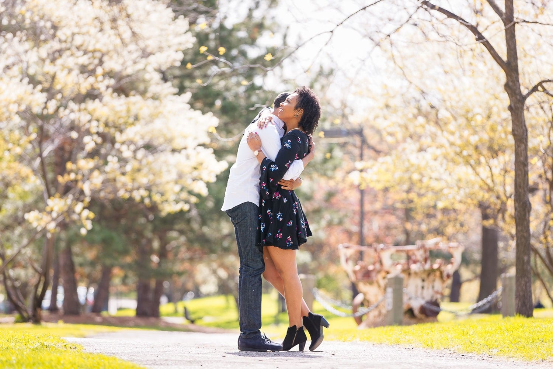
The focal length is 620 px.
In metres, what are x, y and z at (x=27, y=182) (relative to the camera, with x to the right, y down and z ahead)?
(-6.53, -0.06, 16.38)

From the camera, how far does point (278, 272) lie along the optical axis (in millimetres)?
5223

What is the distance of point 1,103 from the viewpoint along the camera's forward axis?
34.9 ft

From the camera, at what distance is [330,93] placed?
20391 millimetres

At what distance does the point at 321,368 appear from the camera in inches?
150

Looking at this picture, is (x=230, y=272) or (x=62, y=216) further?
(x=230, y=272)

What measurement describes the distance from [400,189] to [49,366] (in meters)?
18.0

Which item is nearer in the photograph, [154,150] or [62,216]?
[62,216]

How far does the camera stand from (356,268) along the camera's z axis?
14.3 meters

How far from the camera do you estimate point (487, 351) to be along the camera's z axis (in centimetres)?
518

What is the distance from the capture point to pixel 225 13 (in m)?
9.23

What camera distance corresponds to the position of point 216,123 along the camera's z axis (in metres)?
13.4

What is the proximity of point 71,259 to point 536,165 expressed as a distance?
45.9ft

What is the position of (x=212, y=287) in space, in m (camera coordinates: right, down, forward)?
(-5.09, 8.12, 49.38)

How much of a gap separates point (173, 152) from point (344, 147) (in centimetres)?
1408

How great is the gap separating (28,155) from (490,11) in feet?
38.3

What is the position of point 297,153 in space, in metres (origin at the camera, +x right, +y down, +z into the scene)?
(0.17, -0.25, 4.98)

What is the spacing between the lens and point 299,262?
69.3 ft

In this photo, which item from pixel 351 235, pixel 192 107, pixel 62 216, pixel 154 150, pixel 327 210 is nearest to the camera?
pixel 62 216

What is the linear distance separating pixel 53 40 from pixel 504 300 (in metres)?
9.63

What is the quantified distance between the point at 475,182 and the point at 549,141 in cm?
262

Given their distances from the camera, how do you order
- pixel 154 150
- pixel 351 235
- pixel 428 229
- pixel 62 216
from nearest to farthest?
pixel 62 216 < pixel 154 150 < pixel 428 229 < pixel 351 235

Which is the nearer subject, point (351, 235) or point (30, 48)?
point (30, 48)
